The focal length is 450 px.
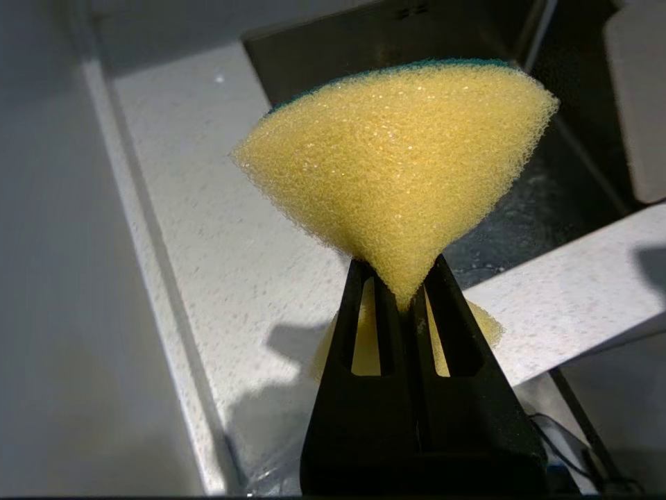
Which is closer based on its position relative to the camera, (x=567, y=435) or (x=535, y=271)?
(x=535, y=271)

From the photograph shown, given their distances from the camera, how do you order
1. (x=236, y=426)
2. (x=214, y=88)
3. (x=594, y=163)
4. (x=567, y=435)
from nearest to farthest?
(x=236, y=426) < (x=214, y=88) < (x=594, y=163) < (x=567, y=435)

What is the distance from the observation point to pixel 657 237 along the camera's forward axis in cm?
45.1

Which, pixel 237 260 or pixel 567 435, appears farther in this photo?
pixel 567 435

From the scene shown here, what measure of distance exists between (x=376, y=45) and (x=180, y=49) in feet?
0.887

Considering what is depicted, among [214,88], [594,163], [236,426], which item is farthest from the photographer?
[594,163]

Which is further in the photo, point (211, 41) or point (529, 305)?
point (211, 41)

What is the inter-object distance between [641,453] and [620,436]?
0.050m

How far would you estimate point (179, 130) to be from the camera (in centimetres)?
54.0

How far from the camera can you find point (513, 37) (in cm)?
75.9

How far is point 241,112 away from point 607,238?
0.432m

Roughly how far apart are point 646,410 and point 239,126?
0.899 metres

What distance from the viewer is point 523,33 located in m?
0.760

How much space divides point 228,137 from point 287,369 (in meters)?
0.278

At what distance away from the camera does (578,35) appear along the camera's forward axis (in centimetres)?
68.5

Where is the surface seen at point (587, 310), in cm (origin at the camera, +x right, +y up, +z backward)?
(24.9, -5.9, -42.2)

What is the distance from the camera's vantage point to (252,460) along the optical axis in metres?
0.379

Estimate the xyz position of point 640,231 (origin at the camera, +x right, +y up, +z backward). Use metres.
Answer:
(0.325, 0.019, -0.454)

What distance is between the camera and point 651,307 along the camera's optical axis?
1.384ft

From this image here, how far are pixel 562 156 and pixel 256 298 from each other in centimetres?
58.0

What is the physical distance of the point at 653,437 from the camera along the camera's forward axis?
2.721ft

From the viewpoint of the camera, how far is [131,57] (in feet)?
1.895

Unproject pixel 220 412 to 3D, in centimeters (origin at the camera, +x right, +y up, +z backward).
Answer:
(-9.8, -14.4, -40.1)
